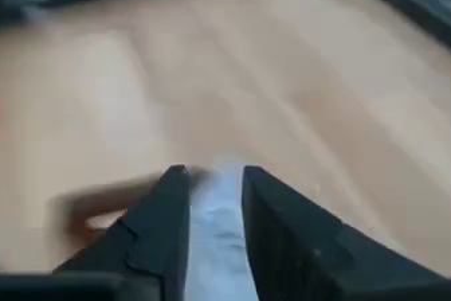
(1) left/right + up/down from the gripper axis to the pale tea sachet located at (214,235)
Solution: 0.007 m right, 0.045 m down
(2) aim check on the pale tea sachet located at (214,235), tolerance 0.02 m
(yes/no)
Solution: no
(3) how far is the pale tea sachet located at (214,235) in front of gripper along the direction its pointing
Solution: 0.048 m
